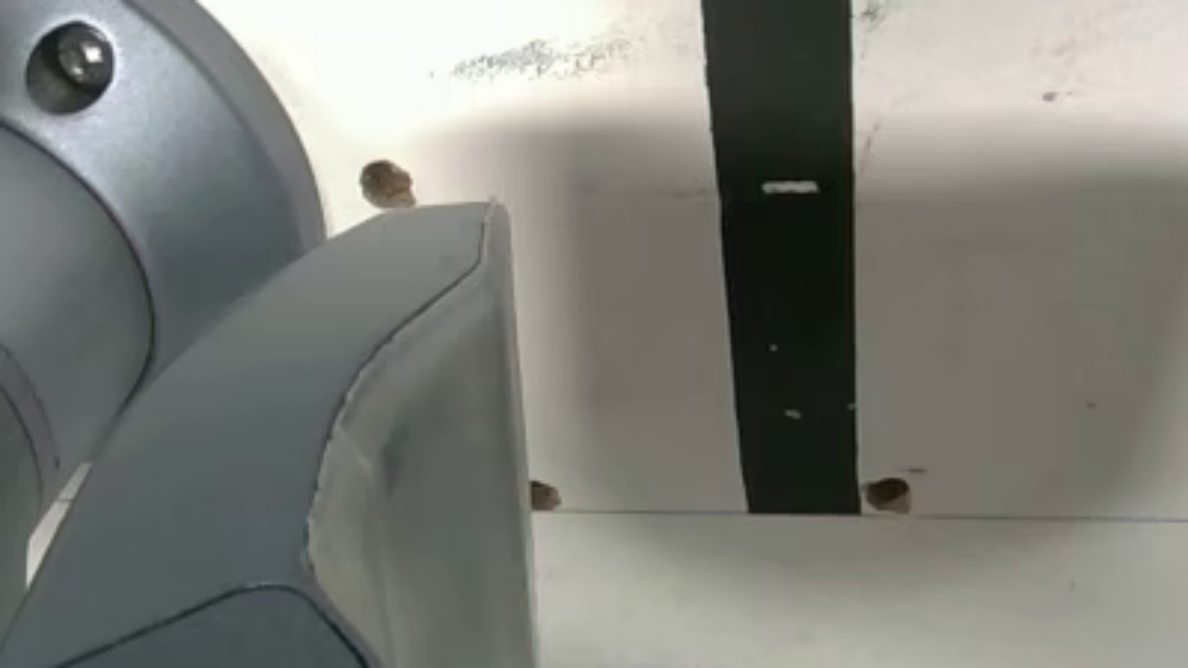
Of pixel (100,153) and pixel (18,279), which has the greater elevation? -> pixel (18,279)
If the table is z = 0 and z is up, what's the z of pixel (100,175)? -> 22 mm
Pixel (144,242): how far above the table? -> 22 mm
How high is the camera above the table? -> 156 mm
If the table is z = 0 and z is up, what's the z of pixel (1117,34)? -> 0 mm
